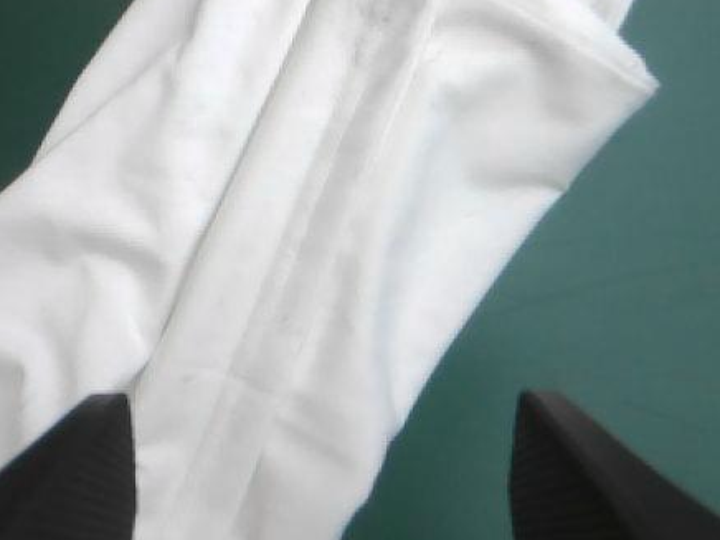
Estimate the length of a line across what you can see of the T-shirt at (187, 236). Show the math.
Actual size ≈ 16.8 cm
Endpoints: (43, 143), (420, 387)
Size in the image = √((420 - 43)² + (387 - 143)²) = 449 px
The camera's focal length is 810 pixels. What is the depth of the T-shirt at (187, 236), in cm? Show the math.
Distance from the camera = focal length · actual size / size in the image = 810 · 16.8 / 449 = 30.3 cm
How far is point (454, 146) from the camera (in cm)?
28.9
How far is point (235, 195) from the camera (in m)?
0.295
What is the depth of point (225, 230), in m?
0.293
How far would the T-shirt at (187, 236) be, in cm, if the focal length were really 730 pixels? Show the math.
Distance from the camera = focal length · actual size / size in the image = 730 · 16.8 / 449 = 27.3 cm
